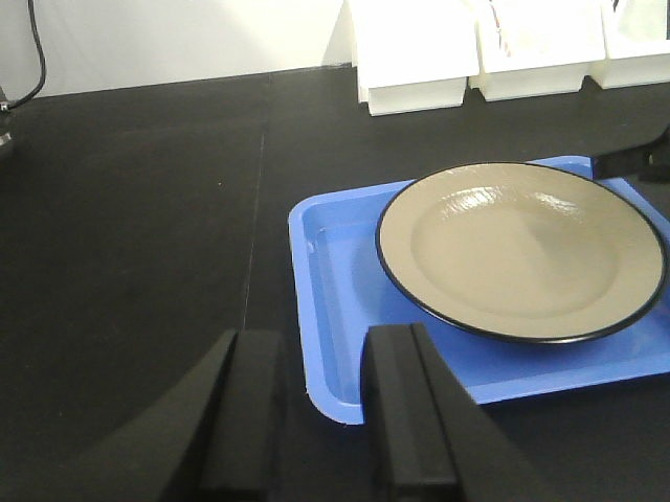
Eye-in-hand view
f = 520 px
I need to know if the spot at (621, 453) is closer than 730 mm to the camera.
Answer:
Yes.
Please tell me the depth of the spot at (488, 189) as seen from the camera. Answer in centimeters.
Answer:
50.7 cm.
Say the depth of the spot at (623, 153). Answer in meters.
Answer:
0.399 m.
